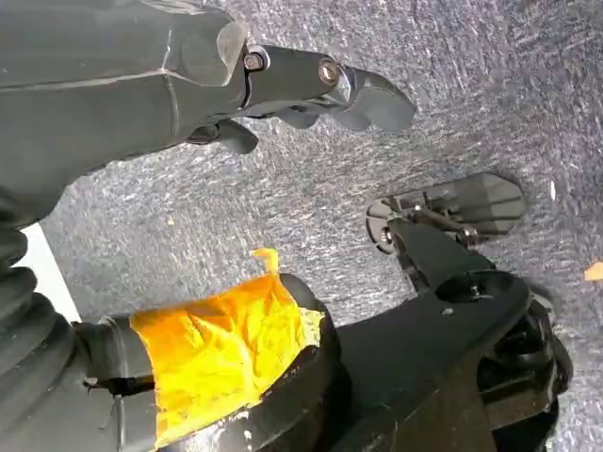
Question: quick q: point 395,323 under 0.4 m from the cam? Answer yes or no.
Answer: yes

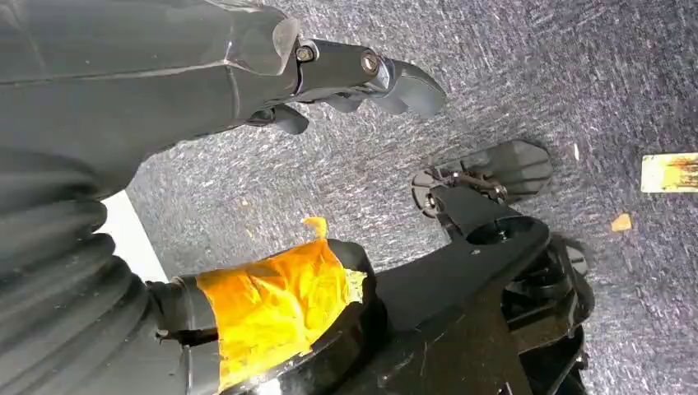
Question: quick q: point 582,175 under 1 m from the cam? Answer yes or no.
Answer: yes

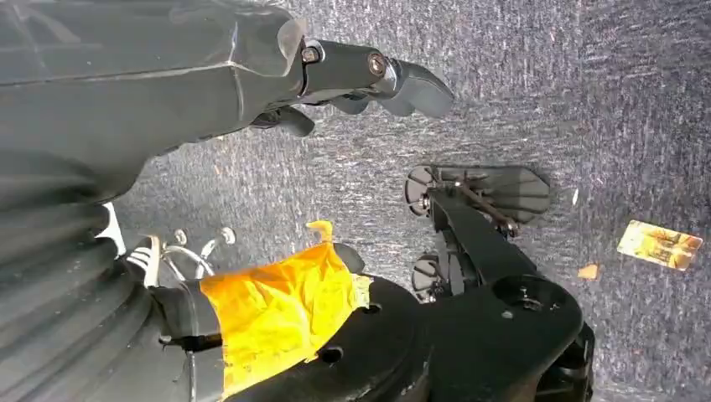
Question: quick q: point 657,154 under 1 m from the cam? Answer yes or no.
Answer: yes

